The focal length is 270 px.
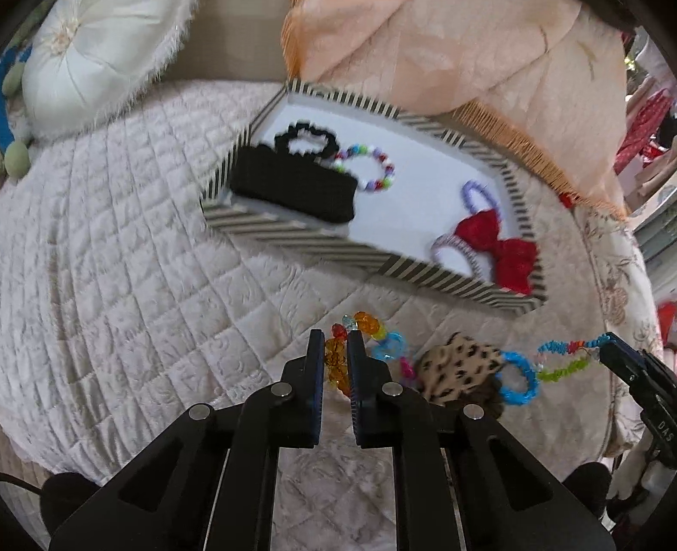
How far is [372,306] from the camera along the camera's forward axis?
204mm

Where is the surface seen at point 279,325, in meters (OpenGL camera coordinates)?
(-0.041, -0.035, -0.180)

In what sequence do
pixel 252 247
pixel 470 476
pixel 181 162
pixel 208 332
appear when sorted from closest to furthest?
1. pixel 470 476
2. pixel 208 332
3. pixel 252 247
4. pixel 181 162

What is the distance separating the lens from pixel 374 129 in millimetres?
307

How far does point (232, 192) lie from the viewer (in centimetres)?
20.6

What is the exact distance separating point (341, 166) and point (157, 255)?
0.636 feet

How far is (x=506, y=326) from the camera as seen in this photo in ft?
0.749

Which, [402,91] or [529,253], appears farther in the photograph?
[402,91]

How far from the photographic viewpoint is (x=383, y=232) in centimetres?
23.5

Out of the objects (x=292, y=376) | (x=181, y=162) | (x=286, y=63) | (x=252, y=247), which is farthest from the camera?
(x=286, y=63)

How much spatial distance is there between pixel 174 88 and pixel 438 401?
0.537 meters

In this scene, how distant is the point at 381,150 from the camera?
0.949ft

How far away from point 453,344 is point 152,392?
21.0cm

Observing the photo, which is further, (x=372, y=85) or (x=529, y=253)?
(x=372, y=85)

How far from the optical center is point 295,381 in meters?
0.086

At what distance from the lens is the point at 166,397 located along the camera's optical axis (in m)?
0.135

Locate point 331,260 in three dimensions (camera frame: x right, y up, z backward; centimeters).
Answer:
(-0.5, 1.2, -21.2)

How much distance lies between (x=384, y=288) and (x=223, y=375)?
13.8 centimetres

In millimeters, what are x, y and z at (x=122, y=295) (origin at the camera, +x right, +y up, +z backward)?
(-168, -16, -156)

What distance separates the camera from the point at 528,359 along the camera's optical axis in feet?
0.710

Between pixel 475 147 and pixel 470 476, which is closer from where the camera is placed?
pixel 470 476

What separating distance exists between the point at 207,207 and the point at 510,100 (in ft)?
1.502

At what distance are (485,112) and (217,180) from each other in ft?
1.352
